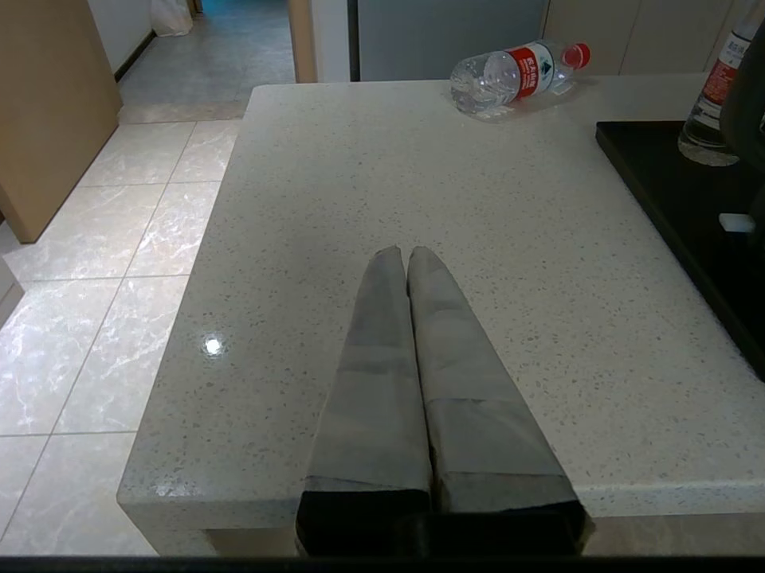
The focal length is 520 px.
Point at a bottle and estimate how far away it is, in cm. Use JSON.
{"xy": [500, 76], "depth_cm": 65.4}
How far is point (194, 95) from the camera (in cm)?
330.9
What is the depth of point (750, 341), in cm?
35.7
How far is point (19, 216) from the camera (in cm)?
191.3
